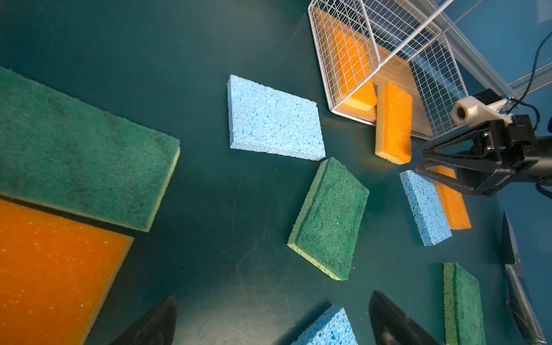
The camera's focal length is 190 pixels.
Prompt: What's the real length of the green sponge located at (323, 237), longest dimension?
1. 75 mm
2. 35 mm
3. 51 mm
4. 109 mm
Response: 4. 109 mm

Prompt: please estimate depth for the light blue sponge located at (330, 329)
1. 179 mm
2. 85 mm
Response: 1. 179 mm

